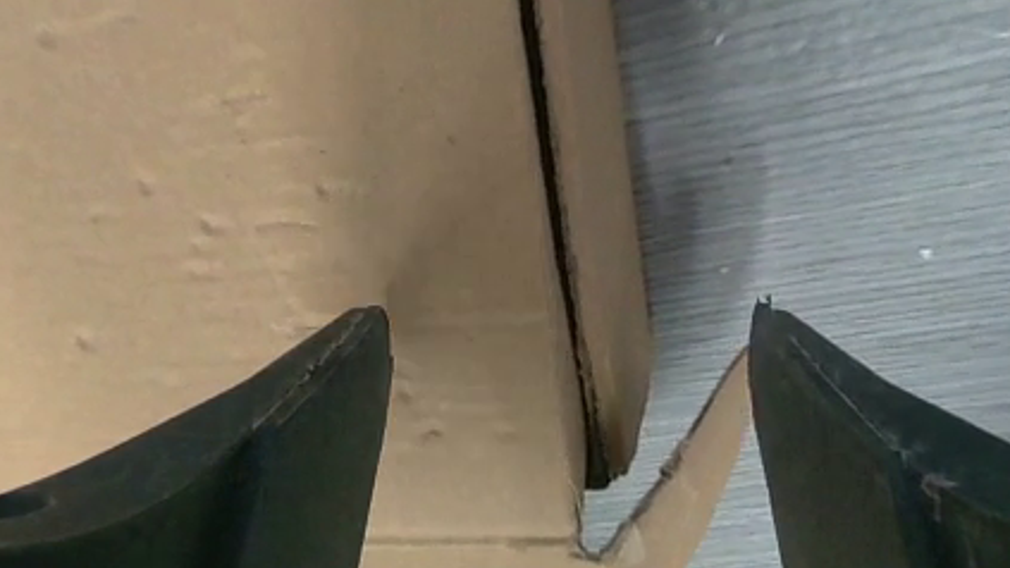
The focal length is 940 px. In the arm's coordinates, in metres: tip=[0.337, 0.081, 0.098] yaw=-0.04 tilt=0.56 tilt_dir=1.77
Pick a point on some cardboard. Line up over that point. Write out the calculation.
Cardboard: pixel (218, 20)
Where the gripper would land: (571, 294)
Error right in the picture ≈ -0.058 m
Error up in the picture ≈ 0.046 m
Picture right, in the arm's axes = (cos(yaw), sin(yaw)) = (cos(-0.04), sin(-0.04)) = (0.999, -0.040)
Picture up, in the arm's axes = (-sin(yaw), cos(yaw)) = (0.040, 0.999)
Move = error right * picture right + error up * picture up = -0.058 * (0.999, -0.040) + 0.046 * (0.040, 0.999) = (-0.056, 0.048) m
Goal = tip + move = (0.337, 0.081) + (-0.056, 0.048) = (0.281, 0.129) m
Distance to move = sqrt((-0.056)^2 + 0.048^2) = 0.074 m
Lined up before the move (within 0.02 m)? 0.074 >= 0.02, so no
